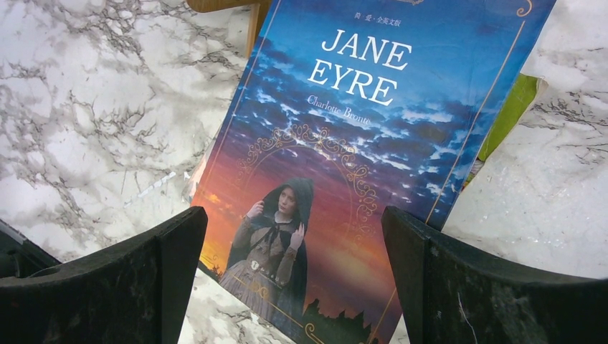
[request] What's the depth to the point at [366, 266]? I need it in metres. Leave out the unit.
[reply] 0.153
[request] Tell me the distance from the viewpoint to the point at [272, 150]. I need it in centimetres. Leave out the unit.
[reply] 18.4
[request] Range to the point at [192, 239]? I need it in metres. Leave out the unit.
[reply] 0.129
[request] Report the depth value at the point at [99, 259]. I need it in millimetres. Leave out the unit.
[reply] 85
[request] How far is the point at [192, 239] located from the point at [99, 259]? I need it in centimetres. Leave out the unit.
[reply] 4.6
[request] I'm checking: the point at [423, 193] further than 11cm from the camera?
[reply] Yes
